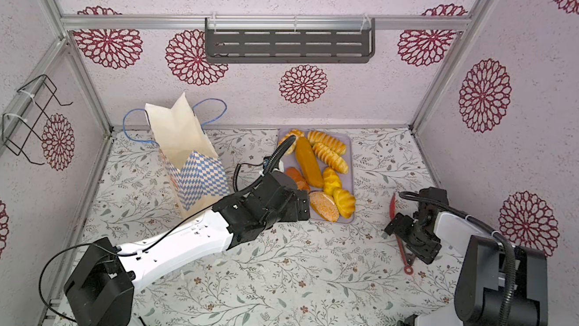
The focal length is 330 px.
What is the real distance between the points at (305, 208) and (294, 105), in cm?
60.5
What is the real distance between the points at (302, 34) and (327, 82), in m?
0.240
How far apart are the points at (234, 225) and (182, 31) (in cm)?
68.6
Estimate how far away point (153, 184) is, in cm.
107.8
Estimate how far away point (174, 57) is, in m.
1.055
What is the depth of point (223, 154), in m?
1.162
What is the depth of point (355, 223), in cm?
98.3
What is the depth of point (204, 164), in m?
0.840
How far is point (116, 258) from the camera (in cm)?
44.9
